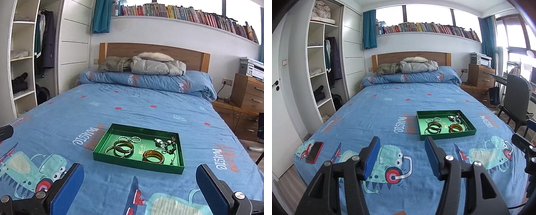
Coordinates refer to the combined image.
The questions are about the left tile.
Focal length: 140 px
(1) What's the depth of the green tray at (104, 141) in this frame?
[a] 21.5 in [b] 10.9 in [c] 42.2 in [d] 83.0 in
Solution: a
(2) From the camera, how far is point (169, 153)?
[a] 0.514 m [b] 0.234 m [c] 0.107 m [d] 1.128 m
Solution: a
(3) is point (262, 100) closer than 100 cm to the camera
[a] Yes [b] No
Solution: b
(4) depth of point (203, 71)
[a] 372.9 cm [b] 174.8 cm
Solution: b
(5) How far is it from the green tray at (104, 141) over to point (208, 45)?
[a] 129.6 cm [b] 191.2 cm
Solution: b
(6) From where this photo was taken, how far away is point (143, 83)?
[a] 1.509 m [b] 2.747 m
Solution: a
